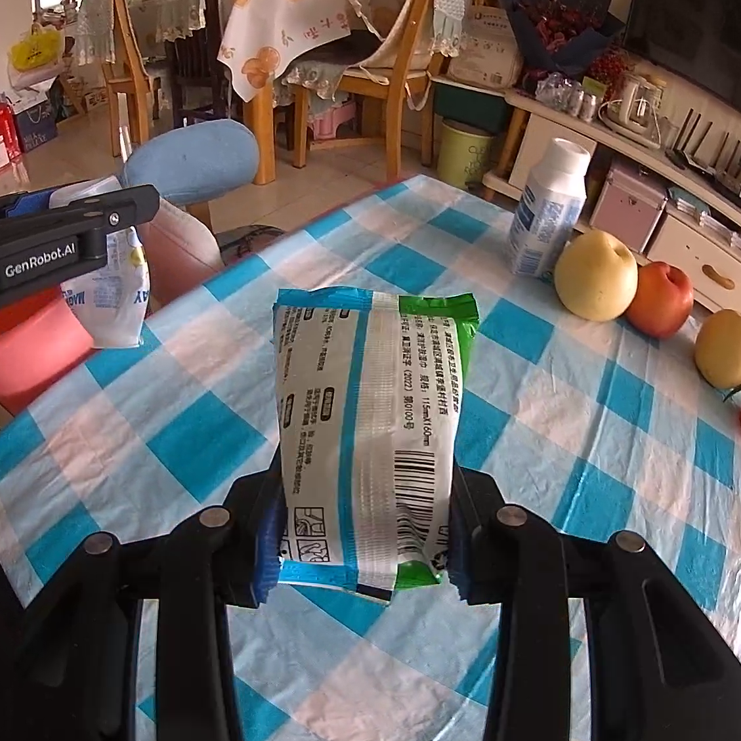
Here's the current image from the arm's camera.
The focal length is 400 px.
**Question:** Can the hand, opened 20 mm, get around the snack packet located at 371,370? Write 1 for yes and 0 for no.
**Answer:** 0

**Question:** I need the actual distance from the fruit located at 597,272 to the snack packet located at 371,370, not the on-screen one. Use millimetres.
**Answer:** 278 mm

